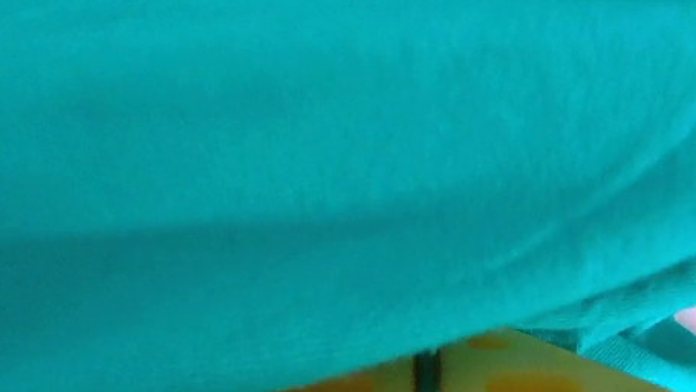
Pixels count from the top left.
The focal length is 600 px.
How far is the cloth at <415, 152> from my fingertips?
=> Roughly 3.6 cm.
